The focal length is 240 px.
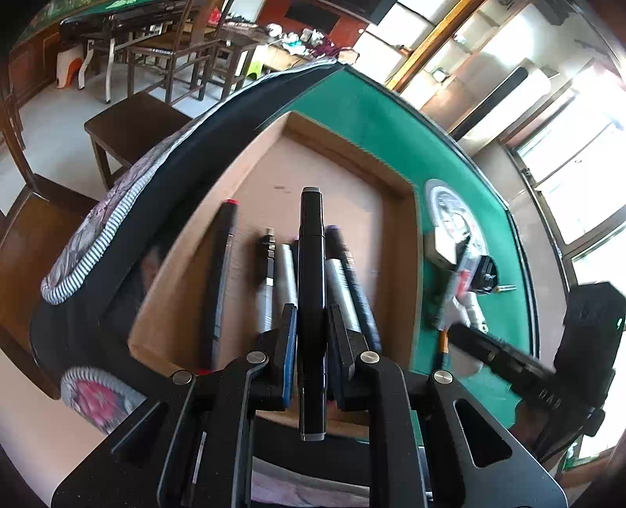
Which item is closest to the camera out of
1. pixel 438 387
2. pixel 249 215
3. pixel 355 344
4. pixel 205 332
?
pixel 438 387

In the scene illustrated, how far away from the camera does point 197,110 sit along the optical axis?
3.905 feet

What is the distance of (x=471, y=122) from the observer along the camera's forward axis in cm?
148.9

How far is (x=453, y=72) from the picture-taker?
139.4 cm

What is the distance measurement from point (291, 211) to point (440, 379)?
0.196 m

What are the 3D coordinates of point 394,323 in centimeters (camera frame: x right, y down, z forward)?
(8.0, 6.5, 21.8)

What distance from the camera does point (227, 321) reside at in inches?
6.44

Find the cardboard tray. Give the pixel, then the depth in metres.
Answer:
[393, 176], 0.291 metres

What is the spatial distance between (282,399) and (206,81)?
1769mm

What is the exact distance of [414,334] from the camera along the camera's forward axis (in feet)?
0.632

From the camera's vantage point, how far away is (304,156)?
0.276m

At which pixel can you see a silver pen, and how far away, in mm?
(288,274), 188 mm

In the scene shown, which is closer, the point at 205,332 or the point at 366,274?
the point at 205,332

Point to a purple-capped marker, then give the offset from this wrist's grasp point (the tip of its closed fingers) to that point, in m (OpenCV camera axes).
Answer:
[348,274], offset (0.033, -0.019, 0.079)

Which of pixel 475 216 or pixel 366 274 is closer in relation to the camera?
pixel 366 274

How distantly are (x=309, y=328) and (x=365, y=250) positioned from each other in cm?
15.6

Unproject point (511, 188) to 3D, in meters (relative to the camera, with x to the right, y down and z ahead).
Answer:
(1.528, -0.517, 1.325)

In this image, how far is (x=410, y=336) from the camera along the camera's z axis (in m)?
0.193

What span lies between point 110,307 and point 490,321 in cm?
50.6

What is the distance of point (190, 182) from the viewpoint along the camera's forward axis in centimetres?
19.5
